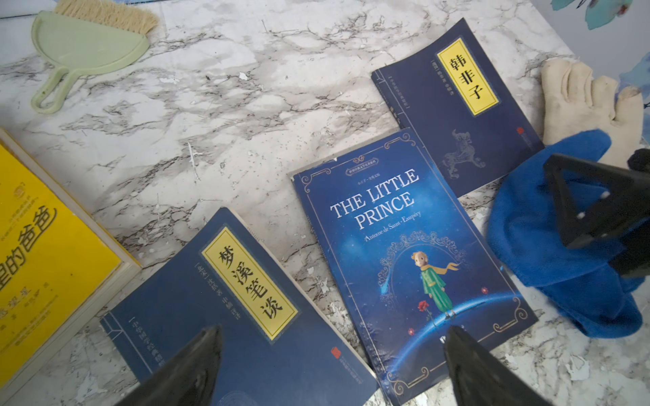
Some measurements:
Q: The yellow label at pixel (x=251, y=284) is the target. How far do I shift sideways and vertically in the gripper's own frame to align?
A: Left 6.1 centimeters, down 4.6 centimeters
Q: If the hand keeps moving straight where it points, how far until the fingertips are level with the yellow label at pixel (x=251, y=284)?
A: About 7.3 centimeters
